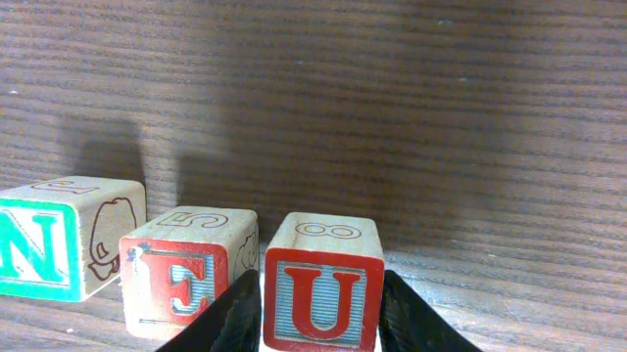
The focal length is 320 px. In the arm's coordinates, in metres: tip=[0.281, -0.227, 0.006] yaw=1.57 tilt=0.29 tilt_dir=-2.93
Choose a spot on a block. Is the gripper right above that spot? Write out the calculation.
Block: pixel (325, 267)
Going straight down, the gripper lands at: (312, 288)
Offset right in the picture ≈ 0.004 m
Offset up in the picture ≈ 0.014 m
Picture right, in the arm's axes = (cos(yaw), sin(yaw)) = (cos(1.57), sin(1.57)) = (0.001, 1.000)
Picture up, in the arm's axes = (-sin(yaw), cos(yaw)) = (-1.000, 0.001)
Move = offset right · picture right + offset up · picture up = 0.004 · (0.001, 1.000) + 0.014 · (-1.000, 0.001) = (-0.014, 0.004) m
Target = tip + move = (0.281, -0.227) + (-0.014, 0.004) = (0.267, -0.223) m
Distance to move = √((-0.014)² + 0.004²) = 0.015 m
Lined up (within 0.02 m)? 0.015 < 0.02, so yes
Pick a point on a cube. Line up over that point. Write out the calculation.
Cube: pixel (188, 253)
Going straight down, the gripper lands at: (312, 288)
Offset right in the picture ≈ -0.032 m
Offset up in the picture ≈ 0.015 m
Picture right, in the arm's axes = (cos(yaw), sin(yaw)) = (cos(1.57), sin(1.57)) = (0.001, 1.000)
Picture up, in the arm's axes = (-sin(yaw), cos(yaw)) = (-1.000, 0.001)
Move = offset right · picture right + offset up · picture up = -0.032 · (0.001, 1.000) + 0.015 · (-1.000, 0.001) = (-0.015, -0.032) m
Target = tip + move = (0.281, -0.227) + (-0.015, -0.032) = (0.266, -0.259) m
Distance to move = √((-0.015)² + (-0.032)²) = 0.035 m
Already lined up (within 0.02 m)? 0.035 ≥ 0.02, so no
